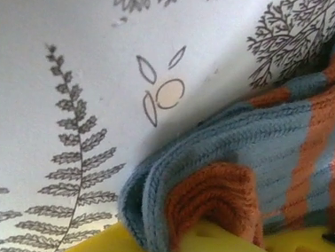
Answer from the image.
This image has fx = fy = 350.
closer: the teal-grey sock located at (299, 136) or the tabletop located at (6, 29): The tabletop
camera depth of pixel (68, 203): 75 millimetres
pixel (275, 14) depth: 75 millimetres
point-to-point distance the tabletop located at (6, 29)–the teal-grey sock located at (299, 136): 75 millimetres
pixel (319, 128) camera distance: 93 millimetres
viewer distance to pixel (195, 215): 84 millimetres
measured depth of pixel (185, 39): 65 millimetres
